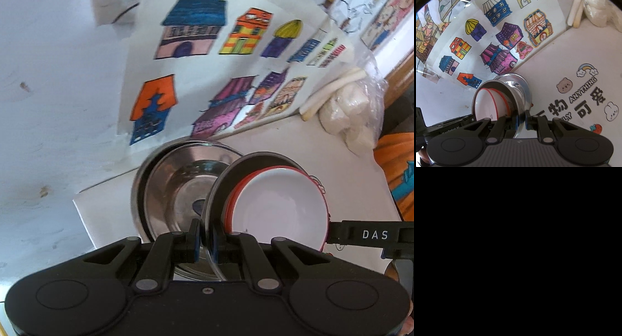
<question>Which one is closer to the lens, the white mat at [289, 139] or the steel bowl at [220, 189], in this image?</question>
<answer>steel bowl</answer>
<question>is the spot at pixel [328, 152] behind the spot at pixel [337, 231] depth-wise</question>
<answer>yep</answer>
<question>Find the distance between the spot at pixel [245, 125] and the camera. Answer in centimeters. Number only.</question>
<answer>32.3</answer>
<question>Work out how far the spot at pixel [169, 118] is from the camera's viewpoint. Answer in centimeters. Number only.</question>
<answer>19.7</answer>
